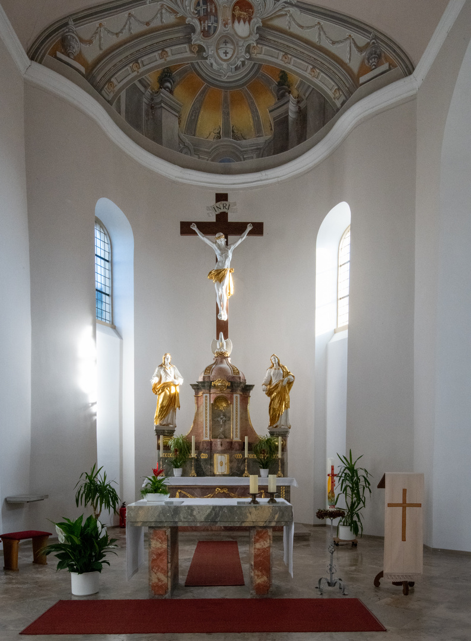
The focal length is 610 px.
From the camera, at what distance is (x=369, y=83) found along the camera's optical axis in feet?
36.4

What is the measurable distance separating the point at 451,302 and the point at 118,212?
22.4 feet

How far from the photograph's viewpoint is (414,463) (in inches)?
376

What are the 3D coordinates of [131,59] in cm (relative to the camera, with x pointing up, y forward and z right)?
(503, 1183, -199)

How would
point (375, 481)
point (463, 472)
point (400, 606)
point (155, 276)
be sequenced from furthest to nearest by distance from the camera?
point (155, 276)
point (375, 481)
point (463, 472)
point (400, 606)

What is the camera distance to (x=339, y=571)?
24.3 ft

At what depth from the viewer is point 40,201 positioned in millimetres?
9969

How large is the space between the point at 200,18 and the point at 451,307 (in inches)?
282

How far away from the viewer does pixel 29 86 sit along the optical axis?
10008 millimetres

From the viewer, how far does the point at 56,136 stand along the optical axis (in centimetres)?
1035

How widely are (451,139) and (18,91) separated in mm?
6689

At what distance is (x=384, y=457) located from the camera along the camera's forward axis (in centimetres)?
992

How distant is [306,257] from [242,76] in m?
4.31

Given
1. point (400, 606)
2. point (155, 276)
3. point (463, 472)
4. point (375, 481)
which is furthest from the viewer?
point (155, 276)

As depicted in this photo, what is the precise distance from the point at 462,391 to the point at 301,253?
5.16m

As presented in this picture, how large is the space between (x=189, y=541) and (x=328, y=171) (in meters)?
7.51

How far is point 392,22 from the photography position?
1004cm

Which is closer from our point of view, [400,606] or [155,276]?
[400,606]

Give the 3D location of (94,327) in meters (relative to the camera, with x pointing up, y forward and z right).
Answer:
(-0.13, 11.01, -2.53)

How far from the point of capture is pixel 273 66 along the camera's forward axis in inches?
512

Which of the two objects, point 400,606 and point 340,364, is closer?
point 400,606

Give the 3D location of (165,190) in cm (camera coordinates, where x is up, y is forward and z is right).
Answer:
(284, 1337, -152)

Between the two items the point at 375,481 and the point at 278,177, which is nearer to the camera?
the point at 375,481
